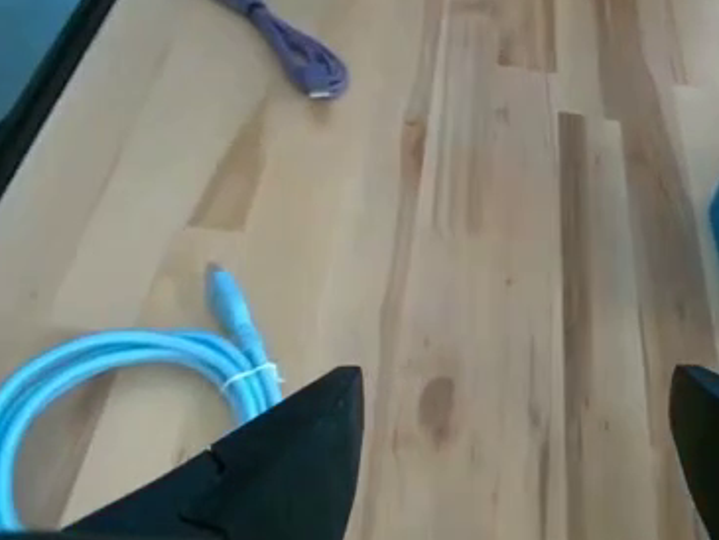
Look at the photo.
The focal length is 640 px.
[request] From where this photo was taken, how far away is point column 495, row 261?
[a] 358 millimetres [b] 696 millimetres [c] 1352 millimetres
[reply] a
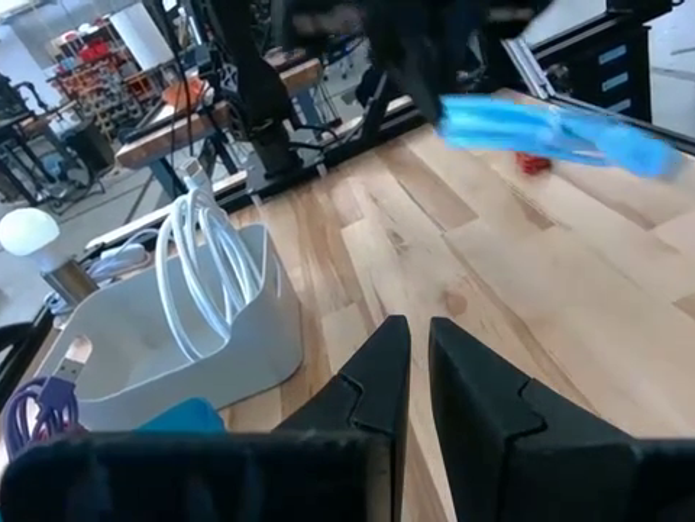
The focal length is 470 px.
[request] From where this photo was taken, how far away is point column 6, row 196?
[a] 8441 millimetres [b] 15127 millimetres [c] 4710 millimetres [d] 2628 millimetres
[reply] c
